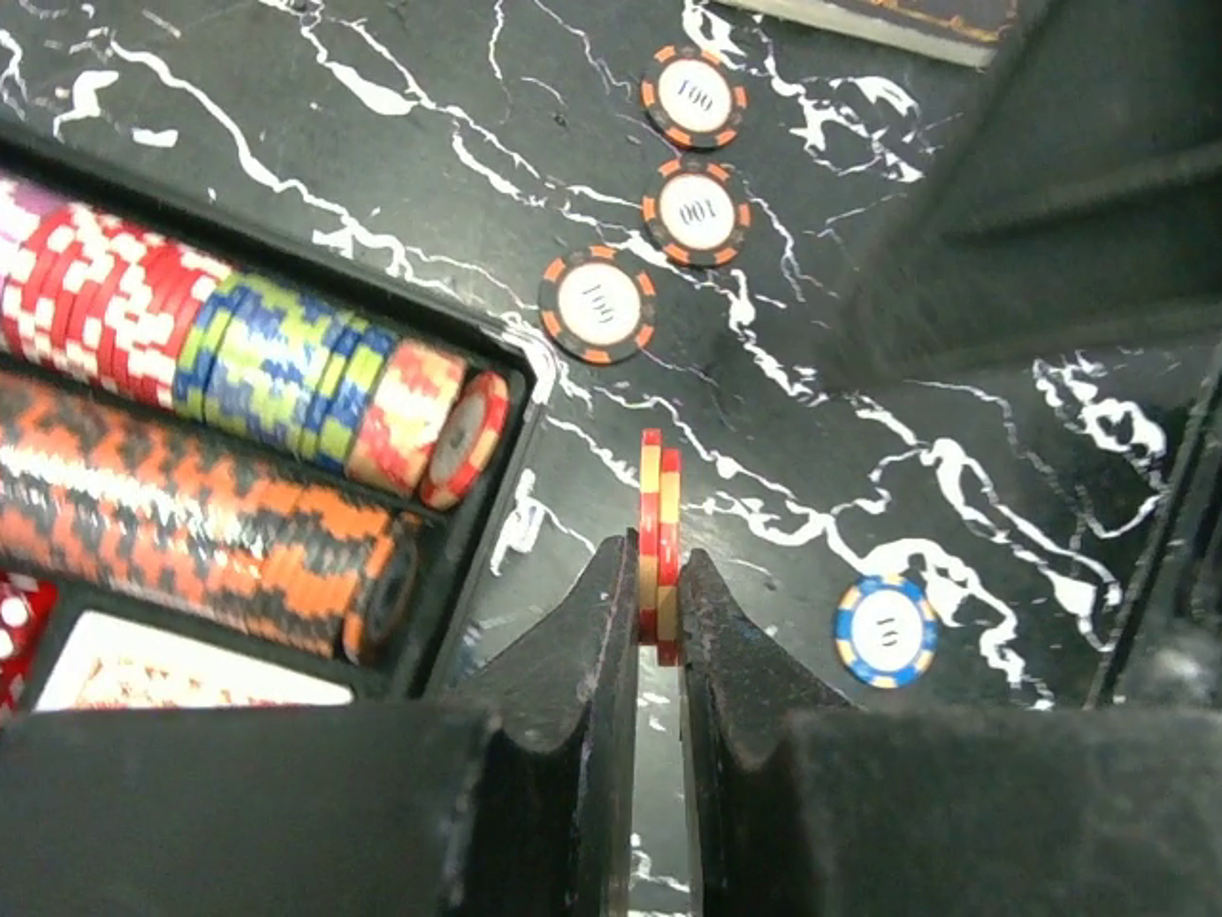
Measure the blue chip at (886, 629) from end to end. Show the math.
True size ≈ 3.9 cm
Endpoints: (886, 577), (886, 688)
Apparent size = 688 − 577 = 111 px
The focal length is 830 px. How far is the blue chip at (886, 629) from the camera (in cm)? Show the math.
Depth = focal length × true size / apparent size = 830 × 3.9 / 111 = 29.2 cm
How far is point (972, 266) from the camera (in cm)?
14.0
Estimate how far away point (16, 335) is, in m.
0.186
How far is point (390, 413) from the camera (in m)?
0.201
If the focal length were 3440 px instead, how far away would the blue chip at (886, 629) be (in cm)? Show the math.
Depth = focal length × true size / apparent size = 3440 × 3.9 / 111 = 120.9 cm
